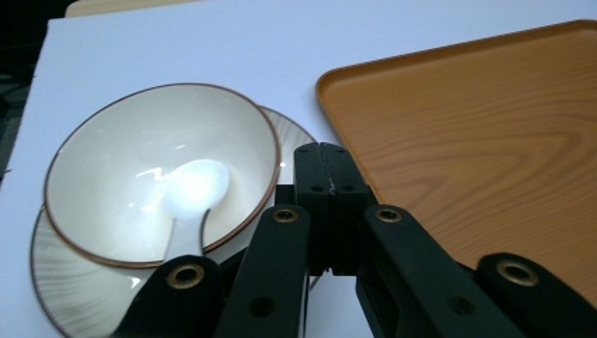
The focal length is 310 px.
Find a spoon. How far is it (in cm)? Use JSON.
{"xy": [200, 179], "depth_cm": 20.7}
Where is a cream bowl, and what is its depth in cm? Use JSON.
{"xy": [179, 123], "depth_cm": 19.4}
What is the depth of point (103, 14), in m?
0.373
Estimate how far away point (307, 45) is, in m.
0.335
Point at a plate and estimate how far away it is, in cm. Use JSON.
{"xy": [86, 290], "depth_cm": 16.7}
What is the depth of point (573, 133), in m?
0.266
